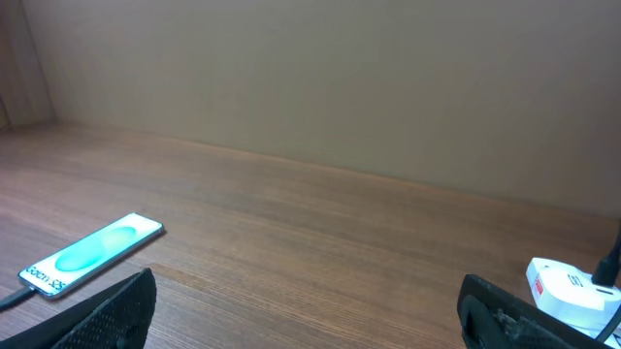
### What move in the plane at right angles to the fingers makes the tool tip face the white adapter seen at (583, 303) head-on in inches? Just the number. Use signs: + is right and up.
9.5, -5.8

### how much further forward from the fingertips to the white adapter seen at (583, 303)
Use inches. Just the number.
5.2

